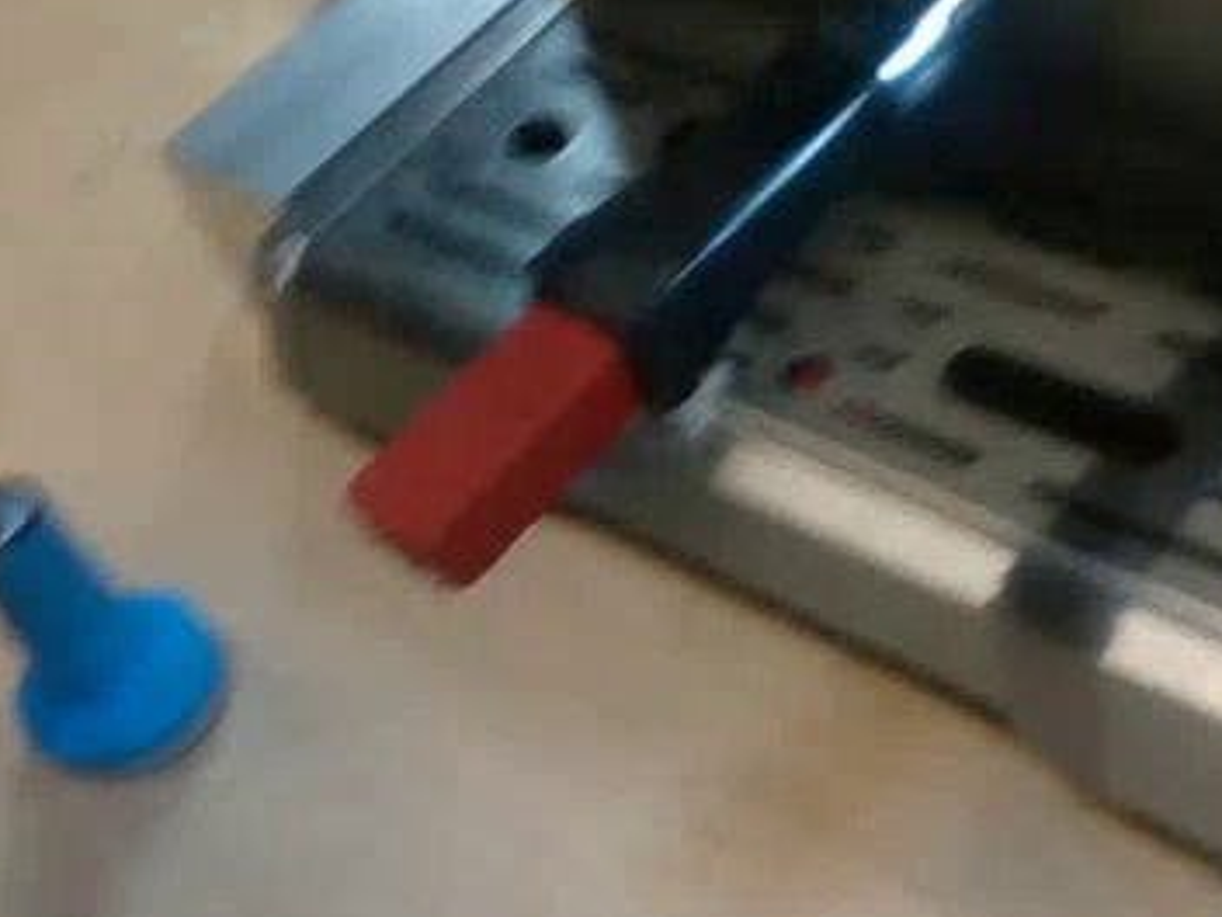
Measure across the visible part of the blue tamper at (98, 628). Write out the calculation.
Real size ≈ 7.3 cm
Endpoints: (36, 484), (159, 767)
Size in the image = sqrt((159 - 36)^2 + (767 - 484)^2) = 309 px
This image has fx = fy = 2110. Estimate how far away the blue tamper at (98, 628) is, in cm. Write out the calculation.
Depth = focal length * real size / size in the image = 2110 * 7.3 / 309 = 49.8 cm
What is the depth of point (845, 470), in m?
0.440
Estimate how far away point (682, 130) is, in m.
0.521
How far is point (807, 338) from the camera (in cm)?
46.7
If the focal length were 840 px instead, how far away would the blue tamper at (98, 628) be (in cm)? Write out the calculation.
Depth = focal length * real size / size in the image = 840 * 7.3 / 309 = 19.8 cm
